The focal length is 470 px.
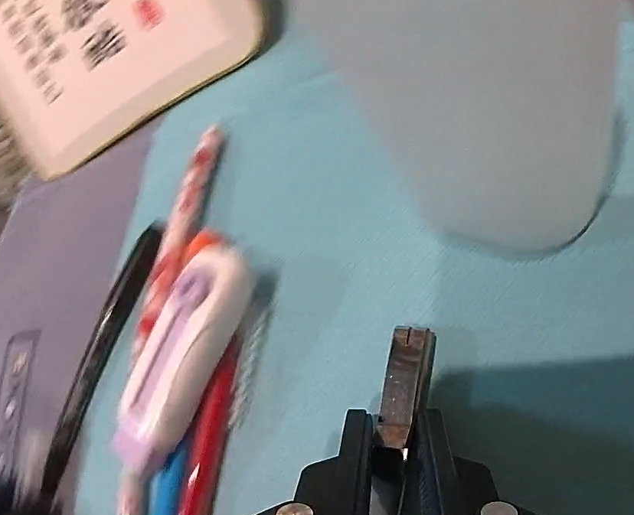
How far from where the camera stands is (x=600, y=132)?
0.096 m

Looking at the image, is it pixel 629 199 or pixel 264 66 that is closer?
pixel 629 199

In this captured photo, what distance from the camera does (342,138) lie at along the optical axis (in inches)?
7.52

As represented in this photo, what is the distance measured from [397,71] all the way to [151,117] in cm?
22.5

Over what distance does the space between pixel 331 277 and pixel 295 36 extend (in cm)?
16.0

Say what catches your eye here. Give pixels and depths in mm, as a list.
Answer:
- frosted cup (473, 86): 84 mm
- metal ruler (406, 384): 122 mm

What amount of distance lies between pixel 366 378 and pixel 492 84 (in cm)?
9.3

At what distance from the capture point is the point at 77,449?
0.183 metres

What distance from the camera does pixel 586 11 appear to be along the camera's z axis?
65 mm

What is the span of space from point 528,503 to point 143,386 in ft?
0.402

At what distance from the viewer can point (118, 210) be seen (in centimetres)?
24.4

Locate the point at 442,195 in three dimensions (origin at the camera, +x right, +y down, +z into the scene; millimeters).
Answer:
(34, -18, 127)

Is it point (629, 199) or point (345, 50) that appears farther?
point (629, 199)

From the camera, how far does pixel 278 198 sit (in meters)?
0.191

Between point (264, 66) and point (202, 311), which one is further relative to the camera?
point (264, 66)

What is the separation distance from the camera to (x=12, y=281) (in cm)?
27.7

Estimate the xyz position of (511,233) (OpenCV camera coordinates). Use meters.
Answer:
(0.056, -0.008, 0.128)

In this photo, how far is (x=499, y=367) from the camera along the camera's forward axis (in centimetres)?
12.2
